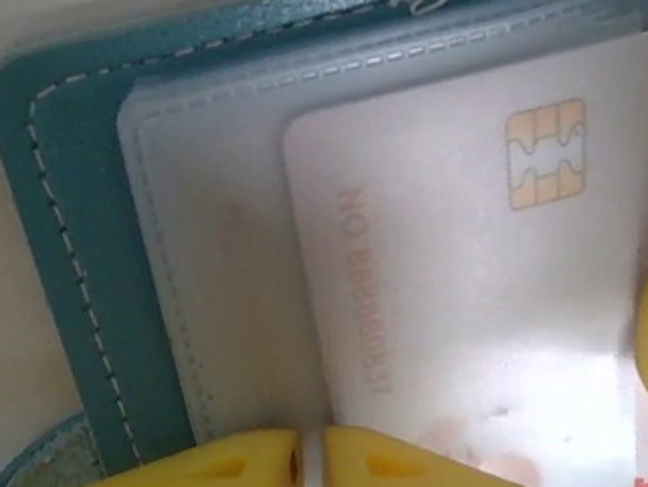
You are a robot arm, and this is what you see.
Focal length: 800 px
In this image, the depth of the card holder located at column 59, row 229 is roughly 2.9 in.
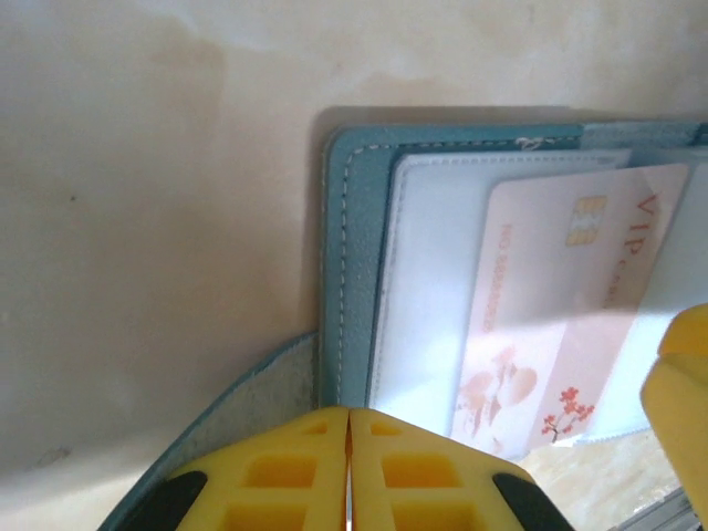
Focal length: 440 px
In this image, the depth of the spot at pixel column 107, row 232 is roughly 2.6 in.
